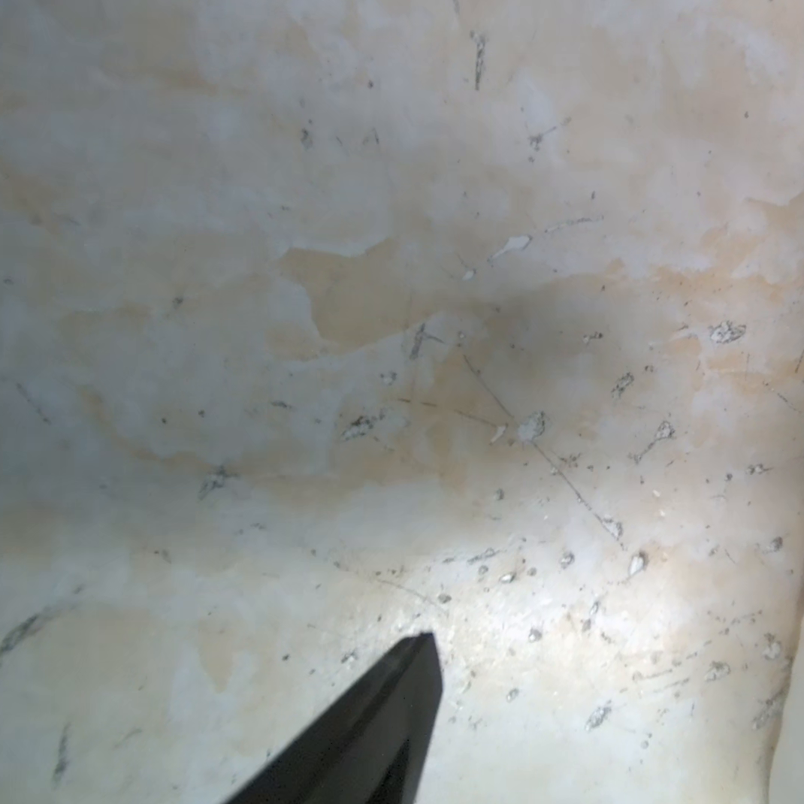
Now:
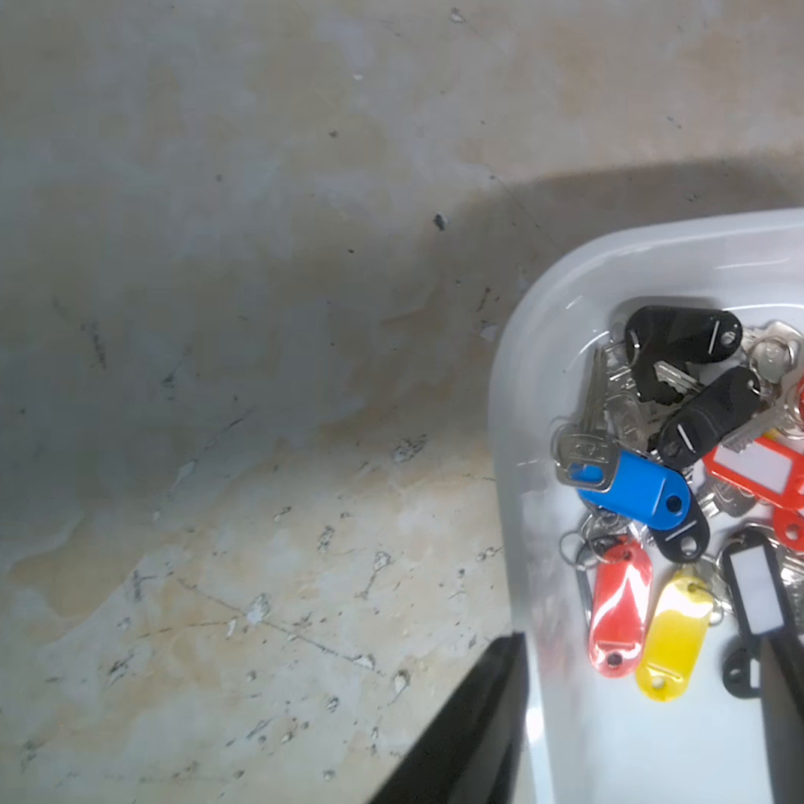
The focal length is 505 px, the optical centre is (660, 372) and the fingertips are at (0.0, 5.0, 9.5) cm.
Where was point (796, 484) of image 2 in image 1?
out of view
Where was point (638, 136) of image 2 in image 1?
out of view
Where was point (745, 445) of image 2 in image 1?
out of view
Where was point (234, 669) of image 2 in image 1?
[485, 480]
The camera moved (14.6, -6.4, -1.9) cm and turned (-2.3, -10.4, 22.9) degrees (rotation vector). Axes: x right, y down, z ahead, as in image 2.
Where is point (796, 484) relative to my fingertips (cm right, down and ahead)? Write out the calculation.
In image 1: out of view, so can't triangulate
Estimated depth ~ 20.5 cm
Right of the camera ~ 5.5 cm
Down from the camera ~ 4.2 cm
Offset = (right, down, depth) - fingertips = (5.5, 4.2, 20.5) - (0.0, 5.0, 9.5) = (5.5, -0.8, 11.0) cm
Between the fingers? no
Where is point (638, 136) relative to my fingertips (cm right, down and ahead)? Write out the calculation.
In image 1: out of view, so can't triangulate
Estimated depth ~ 21.4 cm
Right of the camera ~ -0.9 cm
Down from the camera ~ -9.4 cm
Offset = (right, down, depth) - fingertips = (-0.9, -9.4, 21.4) - (0.0, 5.0, 9.5) = (-0.9, -14.4, 11.9) cm
Between the fingers? no
